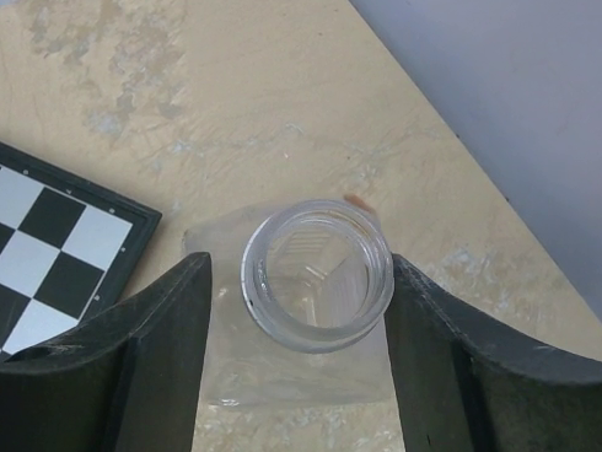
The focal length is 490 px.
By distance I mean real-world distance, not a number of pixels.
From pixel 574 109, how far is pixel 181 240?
0.908ft

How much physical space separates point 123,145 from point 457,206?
26.1 cm

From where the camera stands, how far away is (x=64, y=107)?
1.241ft

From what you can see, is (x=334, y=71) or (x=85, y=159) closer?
(x=85, y=159)

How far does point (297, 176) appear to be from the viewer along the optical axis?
36.9cm

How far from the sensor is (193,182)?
14.36 inches

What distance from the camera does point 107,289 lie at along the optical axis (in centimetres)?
32.1

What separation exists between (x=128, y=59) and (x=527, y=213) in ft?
1.12

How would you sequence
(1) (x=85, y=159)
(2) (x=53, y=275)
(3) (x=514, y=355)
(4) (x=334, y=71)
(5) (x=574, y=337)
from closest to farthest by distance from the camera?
(3) (x=514, y=355)
(2) (x=53, y=275)
(5) (x=574, y=337)
(1) (x=85, y=159)
(4) (x=334, y=71)

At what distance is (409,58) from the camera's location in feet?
1.33

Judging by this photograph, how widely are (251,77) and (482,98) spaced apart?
0.18m

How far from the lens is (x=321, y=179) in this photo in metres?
0.37

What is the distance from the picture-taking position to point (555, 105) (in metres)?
0.31

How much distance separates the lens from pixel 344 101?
15.25 inches

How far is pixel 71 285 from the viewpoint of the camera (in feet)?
1.05

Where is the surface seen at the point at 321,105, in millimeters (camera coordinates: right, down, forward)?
(16, -97, 386)

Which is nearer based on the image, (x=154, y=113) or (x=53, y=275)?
(x=53, y=275)

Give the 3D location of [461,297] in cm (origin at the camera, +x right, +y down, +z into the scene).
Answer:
(11.5, 5.2, 34.9)

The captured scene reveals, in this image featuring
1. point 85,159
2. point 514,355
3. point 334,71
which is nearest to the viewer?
point 514,355

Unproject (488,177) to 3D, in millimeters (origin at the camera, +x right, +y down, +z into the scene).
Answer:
(146, -38, 374)

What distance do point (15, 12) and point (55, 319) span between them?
27.1 centimetres

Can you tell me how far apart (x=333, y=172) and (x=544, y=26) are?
0.556 feet

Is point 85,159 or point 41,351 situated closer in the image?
point 41,351
